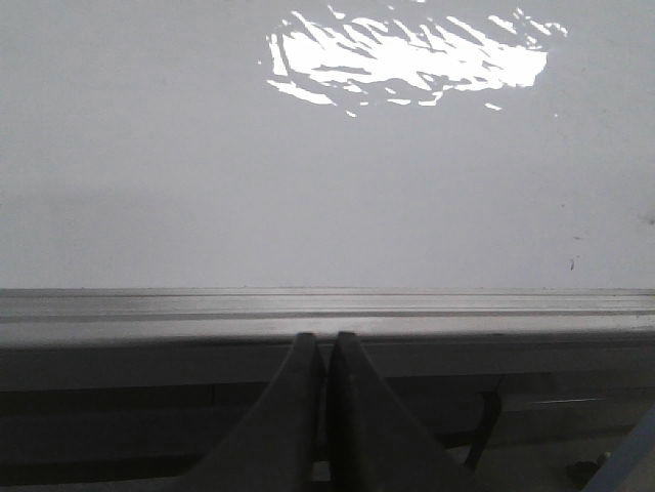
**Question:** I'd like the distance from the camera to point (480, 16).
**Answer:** 22.5 cm

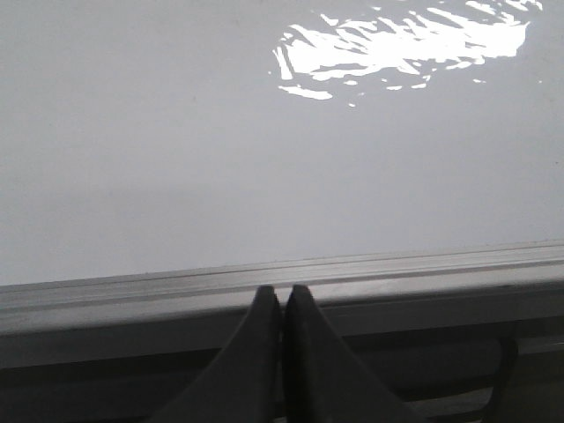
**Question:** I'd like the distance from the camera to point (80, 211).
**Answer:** 19.1 cm

